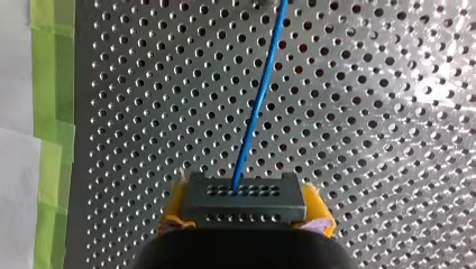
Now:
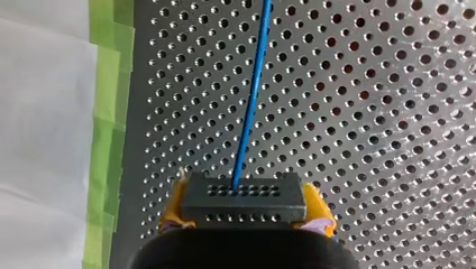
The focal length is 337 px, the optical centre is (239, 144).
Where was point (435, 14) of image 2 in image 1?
[324, 120]
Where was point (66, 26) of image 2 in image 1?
[11, 122]
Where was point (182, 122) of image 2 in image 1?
[120, 206]
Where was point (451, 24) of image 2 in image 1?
[339, 128]
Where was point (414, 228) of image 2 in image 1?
out of view
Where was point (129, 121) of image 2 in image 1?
[71, 205]
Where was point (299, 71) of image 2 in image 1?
[221, 162]
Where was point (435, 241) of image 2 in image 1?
out of view
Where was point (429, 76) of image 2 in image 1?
[326, 168]
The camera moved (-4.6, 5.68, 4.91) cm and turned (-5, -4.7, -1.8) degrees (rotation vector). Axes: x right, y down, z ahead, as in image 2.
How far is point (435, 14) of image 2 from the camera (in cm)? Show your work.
In image 1: (324, 120)
Lens distortion: small
With the camera's turn undone = (324, 120) rotated by (5, 4.7, 1.8) degrees = (356, 92)
Shift in x = 356 - 435 = -79 px
Pixels from centre = 356 - 239 = 117 px
Depth = (focal length * move right - pixels from centre * move ahead) / shift = (337 * (-4.6) - 117 * 4.91) / (-79) = (-1550.2 - 574.47) / (-79) = -2124.67 / (-79) = 26.9 cm
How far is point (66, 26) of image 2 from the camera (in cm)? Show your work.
In image 1: (11, 122)
Lens distortion: small
With the camera's turn undone = (11, 122) rotated by (5, 4.7, 1.8) degrees = (48, 88)
Shift in y = 88 - 26 = 62 px
Pixels from centre = 88 - 144 = -56 px
Depth = (focal length * move down - pixels from centre * move ahead) / shift = (337 * 5.68 - (-56) * 4.91) / 62 = (1914.16 - (-274.96)) / 62 = 2189.12 / 62 = 35.3 cm
